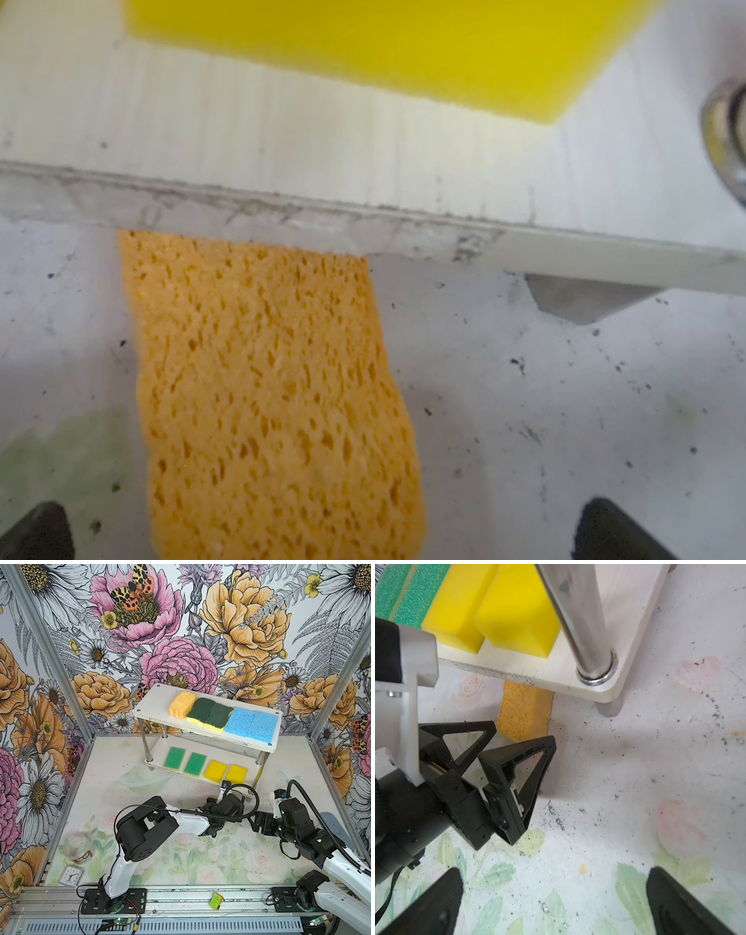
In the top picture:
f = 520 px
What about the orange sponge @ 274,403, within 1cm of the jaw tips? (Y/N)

N

